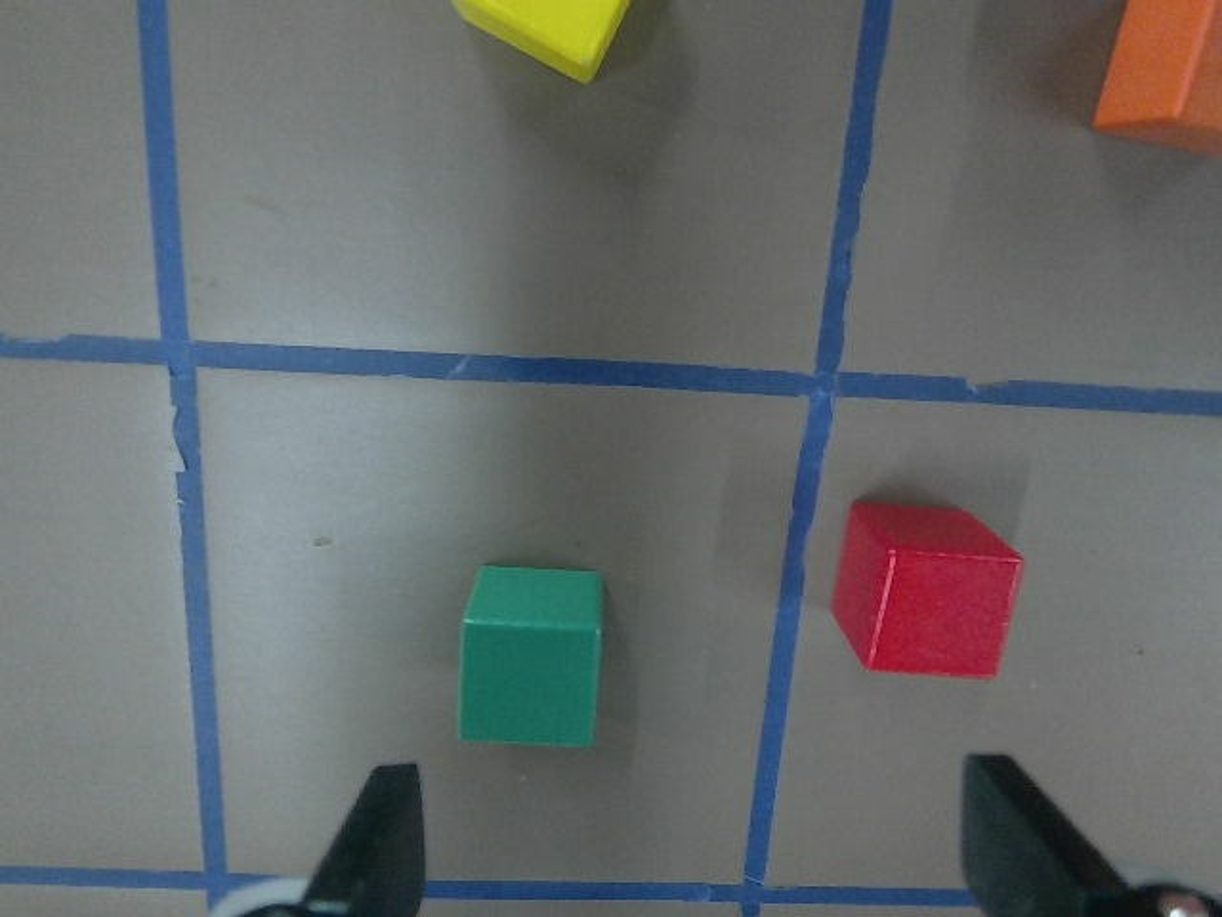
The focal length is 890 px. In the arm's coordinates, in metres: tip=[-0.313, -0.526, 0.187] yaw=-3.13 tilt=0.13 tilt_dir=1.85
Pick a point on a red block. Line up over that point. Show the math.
Red block: at (927, 587)
Where the gripper would land: (632, 490)
Error right in the picture ≈ 0.100 m
Error up in the picture ≈ -0.025 m
Picture right, in the arm's axes = (cos(yaw), sin(yaw)) = (cos(-3.13), sin(-3.13)) = (-1.000, -0.012)
Picture up, in the arm's axes = (-sin(yaw), cos(yaw)) = (0.012, -1.000)
Move = error right × picture right + error up × picture up = 0.100 × (-1.000, -0.012) + (-0.025) × (0.012, -1.000) = (-0.100, 0.024) m
Target = tip + move = (-0.313, -0.526) + (-0.100, 0.024) = (-0.413, -0.502) m
Distance to move = √((-0.100)² + 0.024²) = 0.103 m
Lined up before the move (within 0.02 m)? 0.103 ≥ 0.02, so no
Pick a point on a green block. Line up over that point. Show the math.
Green block: at (531, 621)
Where the gripper would land: (632, 490)
Error right in the picture ≈ -0.038 m
Error up in the picture ≈ -0.034 m
Picture right, in the arm's axes = (cos(yaw), sin(yaw)) = (cos(-3.13), sin(-3.13)) = (-1.000, -0.012)
Picture up, in the arm's axes = (-sin(yaw), cos(yaw)) = (0.012, -1.000)
Move = error right × picture right + error up × picture up = -0.038 × (-1.000, -0.012) + (-0.034) × (0.012, -1.000) = (0.038, 0.034) m
Target = tip + move = (-0.313, -0.526) + (0.038, 0.034) = (-0.275, -0.492) m
Distance to move = √(0.038² + 0.034²) = 0.051 m
Lined up before the move (within 0.02 m)? 0.051 ≥ 0.02, so no
